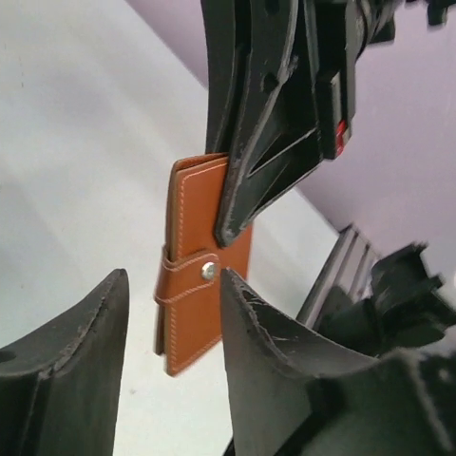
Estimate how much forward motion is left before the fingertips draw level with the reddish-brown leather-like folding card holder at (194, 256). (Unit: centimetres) Approx. 3.2 centimetres
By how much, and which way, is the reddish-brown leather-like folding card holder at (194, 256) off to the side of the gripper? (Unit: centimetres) Right 0.9 centimetres
